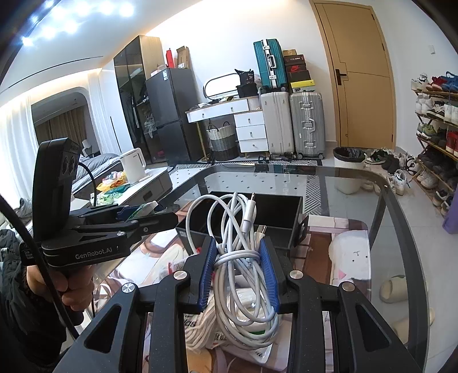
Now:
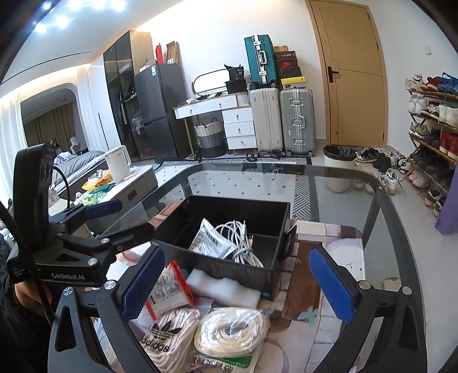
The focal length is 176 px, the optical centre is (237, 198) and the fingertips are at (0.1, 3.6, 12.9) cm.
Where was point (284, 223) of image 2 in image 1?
[297, 216]
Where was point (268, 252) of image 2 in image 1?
[281, 241]
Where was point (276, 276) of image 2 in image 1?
[291, 262]
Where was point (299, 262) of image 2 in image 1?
[311, 250]
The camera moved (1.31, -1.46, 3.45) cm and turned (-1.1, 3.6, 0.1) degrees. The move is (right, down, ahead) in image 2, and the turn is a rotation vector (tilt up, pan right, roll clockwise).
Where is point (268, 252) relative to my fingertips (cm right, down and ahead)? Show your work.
In image 1: (281, 241)
Lens distortion: too large to triangulate
Estimated depth ≈ 26.0 cm
Right of the camera ≈ 4.7 cm
Down from the camera ≈ 8.3 cm
Offset = (right, down, depth) - fingertips = (4.7, 8.3, 26.0) - (0.1, 3.6, 12.9) = (4.6, 4.7, 13.1) cm
Between the fingers? no
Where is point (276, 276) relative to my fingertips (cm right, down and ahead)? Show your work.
In image 1: (291, 262)
Lens distortion: too large to triangulate
Estimated depth ≈ 18.7 cm
Right of the camera ≈ 4.6 cm
Down from the camera ≈ 9.0 cm
Offset = (right, down, depth) - fingertips = (4.6, 9.0, 18.7) - (0.1, 3.6, 12.9) = (4.5, 5.4, 5.8) cm
Between the fingers? no
